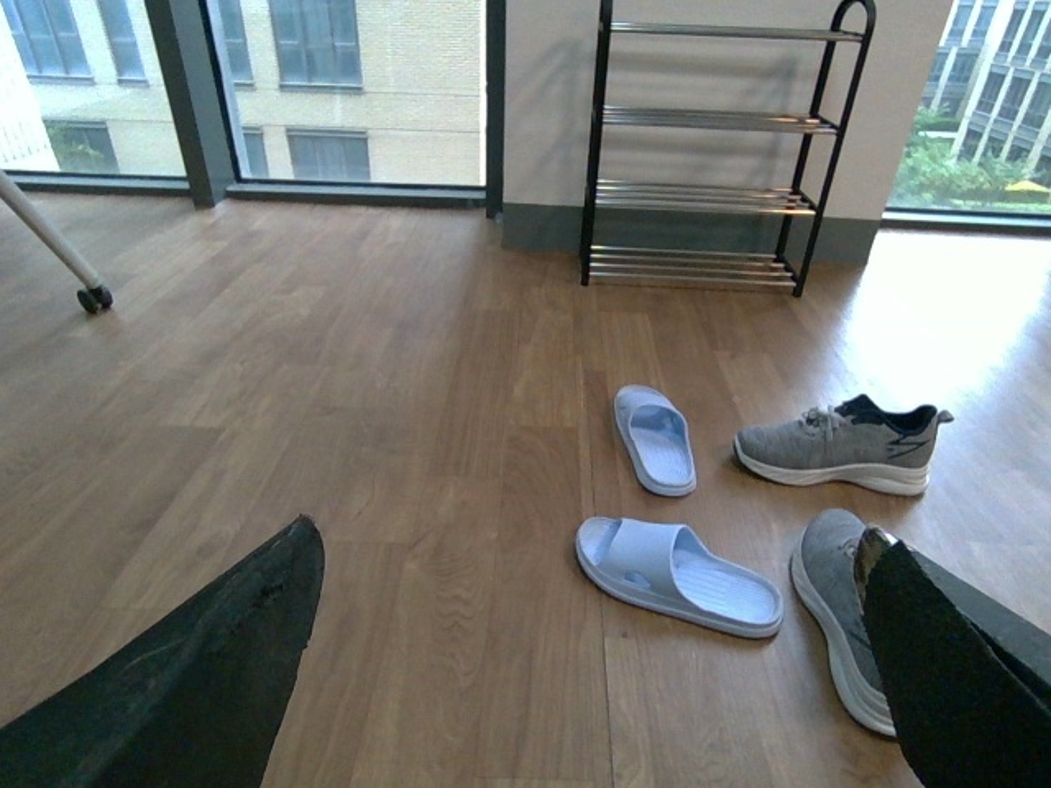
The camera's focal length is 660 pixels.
Q1. Of the slipper at x=651, y=565 and the white wheeled leg at x=96, y=299, how many sit further right in the photo than the white wheeled leg at x=96, y=299: none or one?
A1. One.

Q2. Pulling a string tight with the slipper at x=651, y=565 as the anchor and the white wheeled leg at x=96, y=299 as the far end, which way does it stretch in the image, left or right?
A2. Left.

Q3. Suppose a depth-based mist overlay is applied to the picture. Which of the white wheeled leg at x=96, y=299 or the slipper at x=651, y=565 would be hidden more by the mist?
A3. The white wheeled leg.

